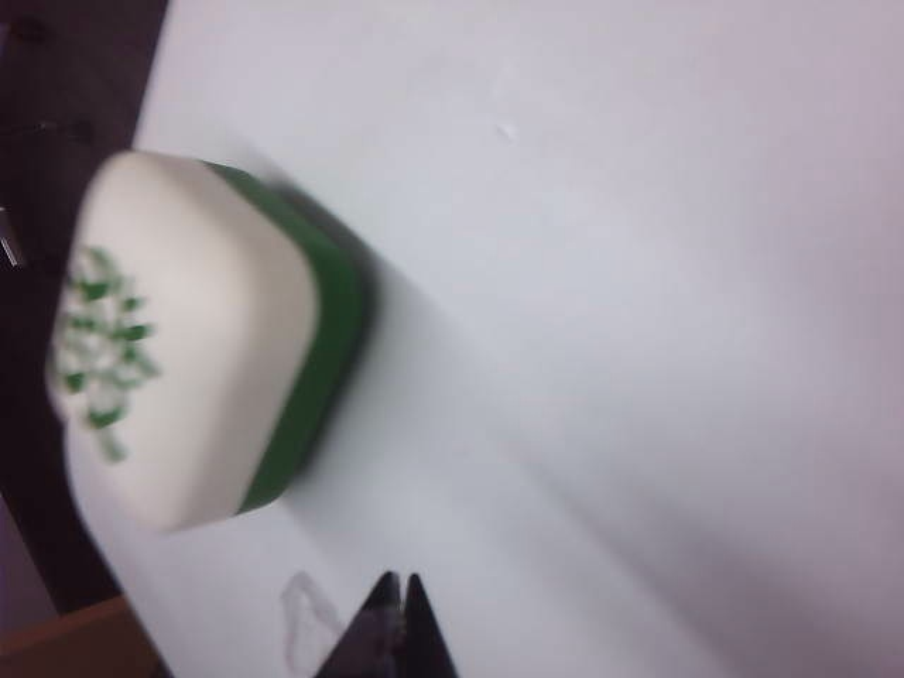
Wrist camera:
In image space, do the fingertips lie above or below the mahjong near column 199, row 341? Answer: below
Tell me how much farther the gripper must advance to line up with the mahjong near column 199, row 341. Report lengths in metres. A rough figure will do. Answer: 0.08 m
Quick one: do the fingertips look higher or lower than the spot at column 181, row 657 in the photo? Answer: higher
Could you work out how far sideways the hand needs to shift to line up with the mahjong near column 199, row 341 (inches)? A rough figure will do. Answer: 2 in left
